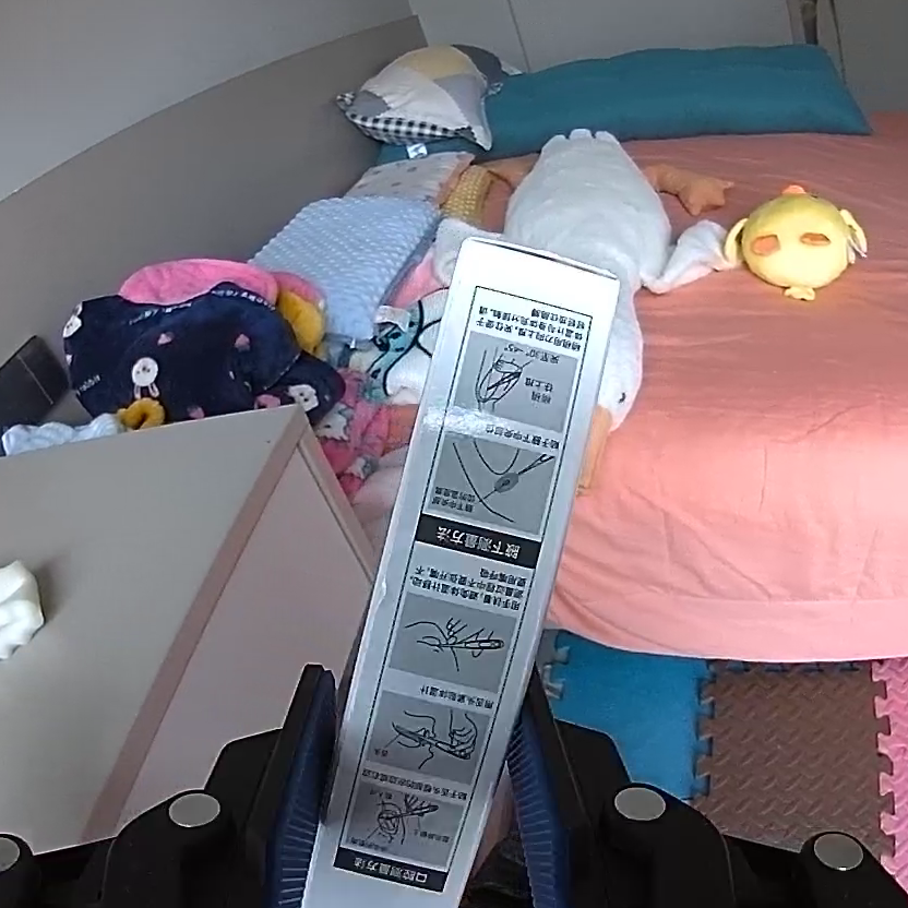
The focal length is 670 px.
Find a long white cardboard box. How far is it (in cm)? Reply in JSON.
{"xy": [474, 599], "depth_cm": 9.8}
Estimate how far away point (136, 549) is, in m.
0.386
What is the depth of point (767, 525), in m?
0.744
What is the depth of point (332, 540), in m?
0.484
